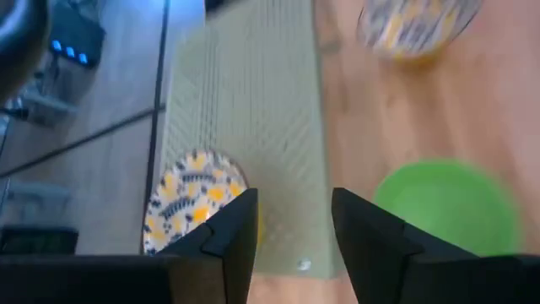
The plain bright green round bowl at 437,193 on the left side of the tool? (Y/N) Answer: N.
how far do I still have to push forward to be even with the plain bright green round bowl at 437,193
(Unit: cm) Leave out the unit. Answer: 16.6
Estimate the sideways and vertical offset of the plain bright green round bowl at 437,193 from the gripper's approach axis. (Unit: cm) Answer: right 16.9 / down 8.5
